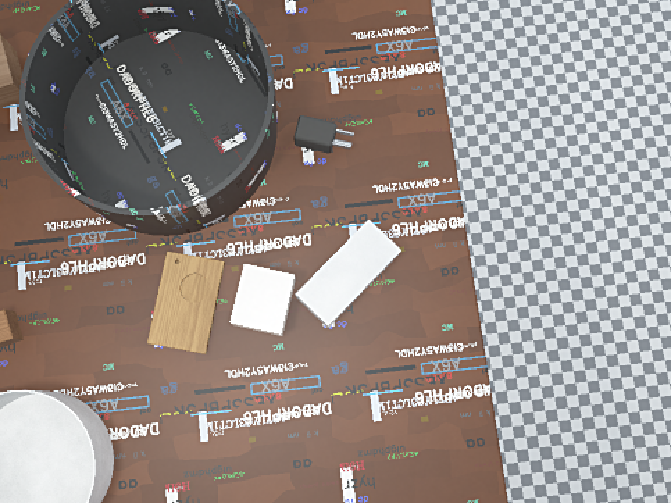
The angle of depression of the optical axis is 80°.
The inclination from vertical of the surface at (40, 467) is 90°.
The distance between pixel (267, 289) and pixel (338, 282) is 6.2cm.
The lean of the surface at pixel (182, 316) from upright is 90°.
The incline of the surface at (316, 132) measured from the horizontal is 1°.
